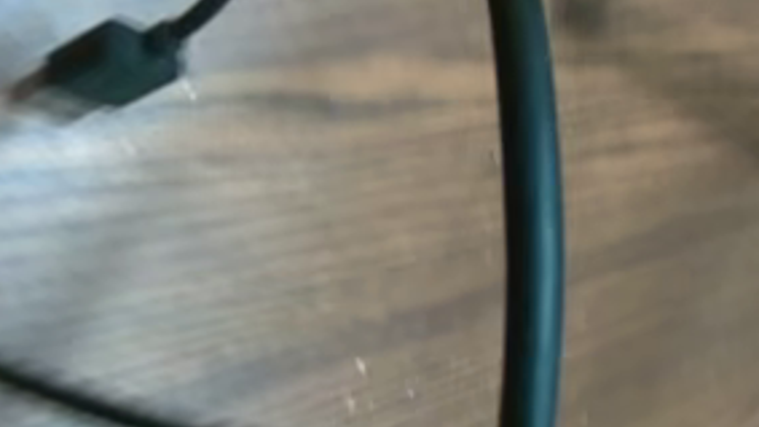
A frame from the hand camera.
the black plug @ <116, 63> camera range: 17.4 cm
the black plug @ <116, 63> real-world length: 3.5 cm
